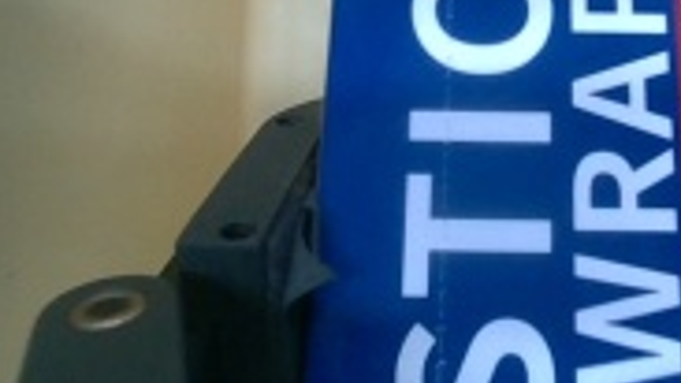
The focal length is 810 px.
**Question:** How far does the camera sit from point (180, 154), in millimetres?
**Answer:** 206 millimetres

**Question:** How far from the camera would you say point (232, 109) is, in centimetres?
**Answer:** 23.5 centimetres

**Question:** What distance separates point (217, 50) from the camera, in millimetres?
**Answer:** 225 millimetres

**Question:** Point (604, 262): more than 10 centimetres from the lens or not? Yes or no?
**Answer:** no

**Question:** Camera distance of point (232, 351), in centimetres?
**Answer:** 7.7 centimetres

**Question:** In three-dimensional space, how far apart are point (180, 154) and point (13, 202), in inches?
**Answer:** 2.9 inches

